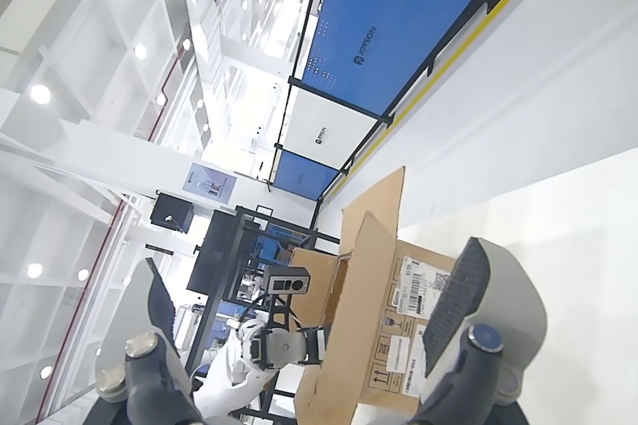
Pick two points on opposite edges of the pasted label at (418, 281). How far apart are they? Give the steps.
True span ≈ 7.8 cm
Edge pixels: (406, 315), (426, 263)
Span in pixels = √((426 − 406)² + (315 − 263)²) = 56 px
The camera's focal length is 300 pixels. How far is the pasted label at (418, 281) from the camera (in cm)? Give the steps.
Distance from the camera = focal length × true span / span in pixels = 300 × 7.8 / 56 = 41.8 cm
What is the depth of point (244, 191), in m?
4.076
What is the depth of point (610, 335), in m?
0.278
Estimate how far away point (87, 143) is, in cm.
381.5
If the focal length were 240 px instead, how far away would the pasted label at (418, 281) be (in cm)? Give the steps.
Distance from the camera = focal length × true span / span in pixels = 240 × 7.8 / 56 = 33.4 cm
